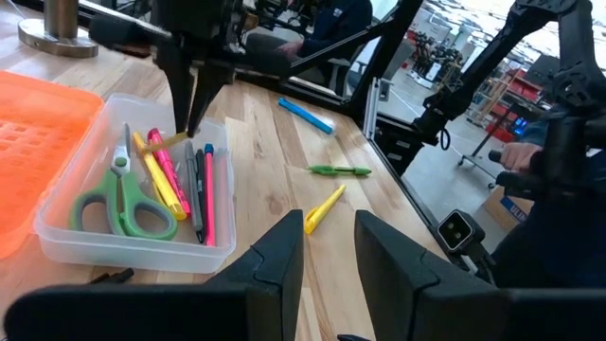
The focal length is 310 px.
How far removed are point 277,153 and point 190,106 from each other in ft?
0.574

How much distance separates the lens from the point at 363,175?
526 millimetres

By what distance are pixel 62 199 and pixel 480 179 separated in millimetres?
4211

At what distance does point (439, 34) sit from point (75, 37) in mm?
4729

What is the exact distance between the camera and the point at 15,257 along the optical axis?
20.5cm

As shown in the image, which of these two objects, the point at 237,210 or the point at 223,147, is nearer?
the point at 237,210

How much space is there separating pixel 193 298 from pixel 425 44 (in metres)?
5.021

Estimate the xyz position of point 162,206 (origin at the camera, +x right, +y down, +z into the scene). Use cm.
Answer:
(-12.7, 2.9, 27.3)

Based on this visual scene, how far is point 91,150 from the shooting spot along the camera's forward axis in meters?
0.279

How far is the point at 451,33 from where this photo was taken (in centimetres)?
419.0

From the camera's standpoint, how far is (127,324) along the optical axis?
35mm

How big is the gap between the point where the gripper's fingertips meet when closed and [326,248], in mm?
238

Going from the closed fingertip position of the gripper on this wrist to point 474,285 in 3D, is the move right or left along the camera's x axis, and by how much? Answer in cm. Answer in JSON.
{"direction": "right", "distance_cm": 2.3}

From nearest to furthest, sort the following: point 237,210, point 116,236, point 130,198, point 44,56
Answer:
point 116,236
point 130,198
point 237,210
point 44,56

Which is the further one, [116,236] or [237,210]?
[237,210]

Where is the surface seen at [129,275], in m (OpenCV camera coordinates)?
(-0.129, 0.075, 0.223)

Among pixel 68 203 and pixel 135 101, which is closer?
pixel 68 203

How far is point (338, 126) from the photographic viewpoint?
2.239 ft

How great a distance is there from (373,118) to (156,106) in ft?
1.607

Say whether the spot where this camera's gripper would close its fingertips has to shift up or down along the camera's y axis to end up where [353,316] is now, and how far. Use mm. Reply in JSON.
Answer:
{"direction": "down", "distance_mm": 112}

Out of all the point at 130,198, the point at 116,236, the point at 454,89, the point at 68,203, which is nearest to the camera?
the point at 116,236

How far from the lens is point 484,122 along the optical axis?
4.154 meters

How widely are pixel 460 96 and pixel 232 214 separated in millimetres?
739

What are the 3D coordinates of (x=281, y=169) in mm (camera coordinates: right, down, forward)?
(-33, -6, 436)

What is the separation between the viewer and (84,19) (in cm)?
56.5

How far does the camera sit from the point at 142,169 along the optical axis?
0.313 metres

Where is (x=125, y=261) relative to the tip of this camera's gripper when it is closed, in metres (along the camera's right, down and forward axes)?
(-0.142, 0.046, 0.113)
